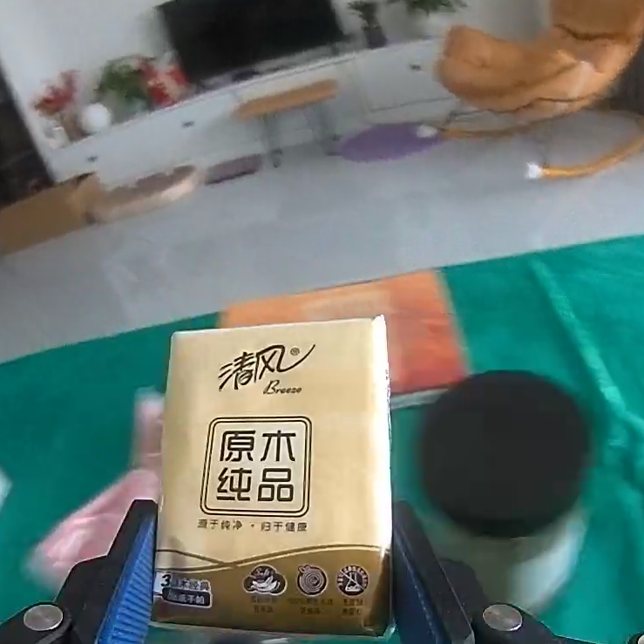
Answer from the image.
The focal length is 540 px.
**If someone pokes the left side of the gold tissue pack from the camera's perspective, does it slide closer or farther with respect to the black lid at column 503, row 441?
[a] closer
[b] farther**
a

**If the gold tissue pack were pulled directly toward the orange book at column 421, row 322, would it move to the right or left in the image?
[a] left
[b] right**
b

